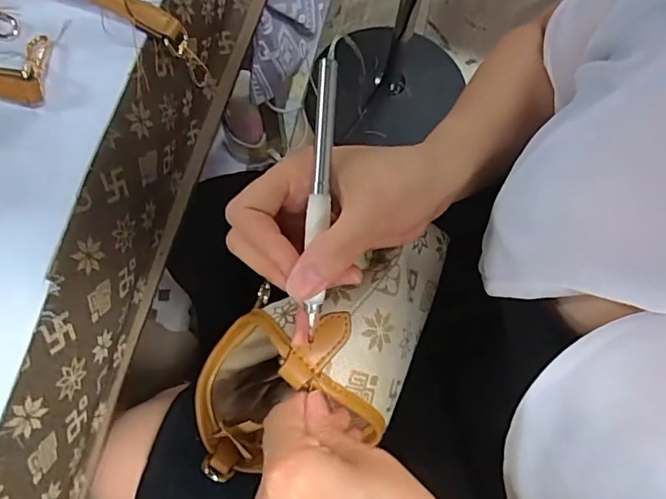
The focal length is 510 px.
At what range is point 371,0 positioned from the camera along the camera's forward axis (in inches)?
47.99

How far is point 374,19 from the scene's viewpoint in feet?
3.937

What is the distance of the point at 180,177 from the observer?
421 mm

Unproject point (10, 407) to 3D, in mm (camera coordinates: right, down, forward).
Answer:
(-171, 84, 268)

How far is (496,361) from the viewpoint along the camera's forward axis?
48.7 cm

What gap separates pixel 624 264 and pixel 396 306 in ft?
0.406

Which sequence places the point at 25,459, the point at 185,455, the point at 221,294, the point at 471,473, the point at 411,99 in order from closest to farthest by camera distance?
the point at 25,459
the point at 185,455
the point at 471,473
the point at 221,294
the point at 411,99

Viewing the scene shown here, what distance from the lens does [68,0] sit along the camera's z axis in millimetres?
332

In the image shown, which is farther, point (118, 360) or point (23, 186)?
point (118, 360)

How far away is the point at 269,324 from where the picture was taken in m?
0.286

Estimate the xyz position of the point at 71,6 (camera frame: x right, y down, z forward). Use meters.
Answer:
(-0.171, -0.159, 0.332)

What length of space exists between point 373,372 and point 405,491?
0.303 feet

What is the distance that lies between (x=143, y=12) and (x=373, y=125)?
79.9 centimetres

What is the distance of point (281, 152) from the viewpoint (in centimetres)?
92.2

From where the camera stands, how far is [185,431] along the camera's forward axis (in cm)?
37.4

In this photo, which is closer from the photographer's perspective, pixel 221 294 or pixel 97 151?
pixel 97 151

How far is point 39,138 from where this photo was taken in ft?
0.988

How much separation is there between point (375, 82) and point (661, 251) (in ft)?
2.990

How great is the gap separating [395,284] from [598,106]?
0.134 meters

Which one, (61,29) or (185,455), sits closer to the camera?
(61,29)

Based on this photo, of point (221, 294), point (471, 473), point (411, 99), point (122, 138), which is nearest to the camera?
point (122, 138)

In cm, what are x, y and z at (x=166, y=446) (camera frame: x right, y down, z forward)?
(-12.1, 14.4, 36.7)

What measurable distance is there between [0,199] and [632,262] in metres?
0.324
